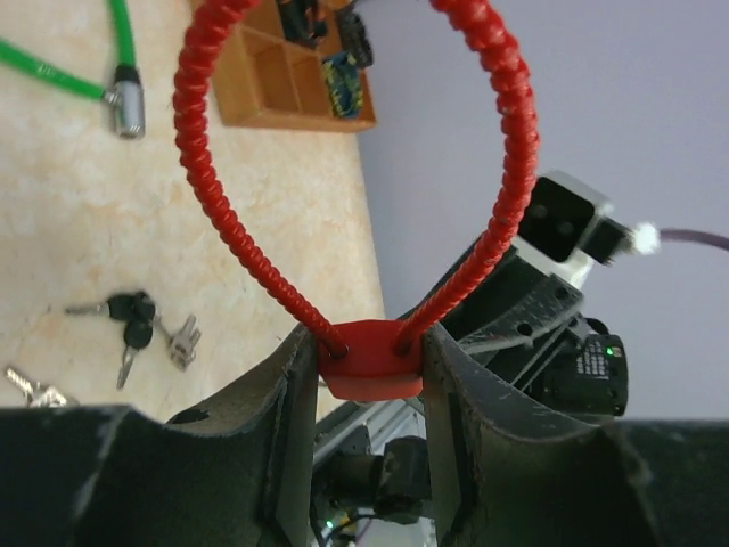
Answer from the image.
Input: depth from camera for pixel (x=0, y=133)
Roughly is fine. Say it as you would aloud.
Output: twenty-eight centimetres
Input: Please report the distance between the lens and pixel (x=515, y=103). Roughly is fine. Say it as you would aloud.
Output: eight centimetres
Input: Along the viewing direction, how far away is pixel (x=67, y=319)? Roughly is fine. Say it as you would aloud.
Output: thirty centimetres
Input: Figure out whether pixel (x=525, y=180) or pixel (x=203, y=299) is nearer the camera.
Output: pixel (x=525, y=180)
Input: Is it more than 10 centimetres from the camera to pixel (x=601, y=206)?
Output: yes
